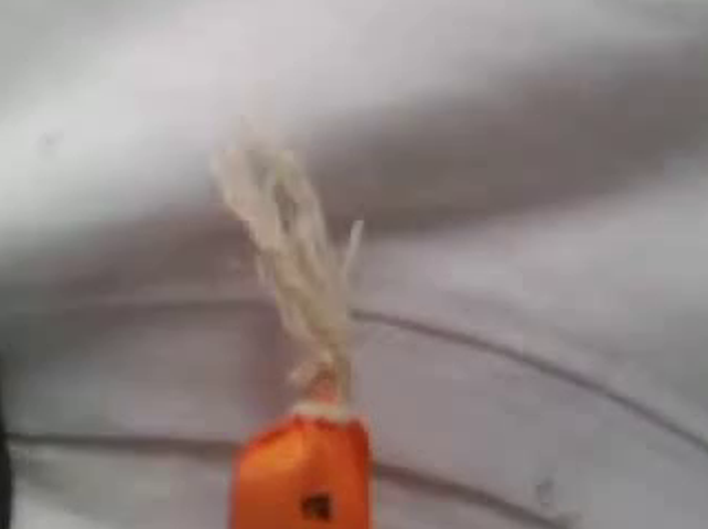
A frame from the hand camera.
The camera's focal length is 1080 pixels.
Is the orange tag located at [301, 525] left or right of the robot hand?
left
What's the range from the camera to the orange tag located at [301, 525]?
~0.106 m
